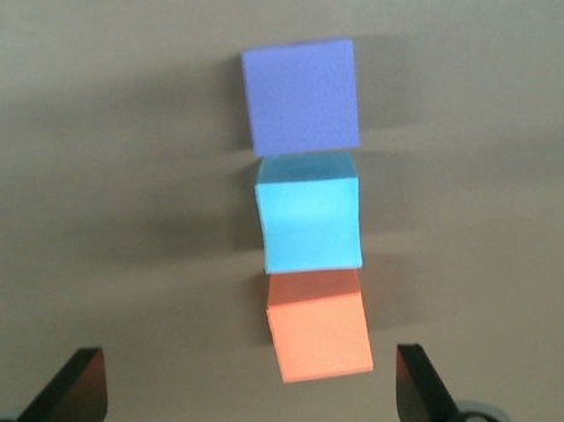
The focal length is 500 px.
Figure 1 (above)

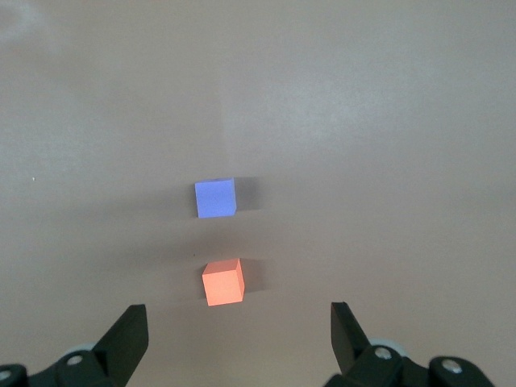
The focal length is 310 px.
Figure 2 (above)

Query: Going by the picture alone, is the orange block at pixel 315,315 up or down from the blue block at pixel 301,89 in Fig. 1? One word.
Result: Down
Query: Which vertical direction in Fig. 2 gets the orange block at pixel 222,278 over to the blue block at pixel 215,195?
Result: Up
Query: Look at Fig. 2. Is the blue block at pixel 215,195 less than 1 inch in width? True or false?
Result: False
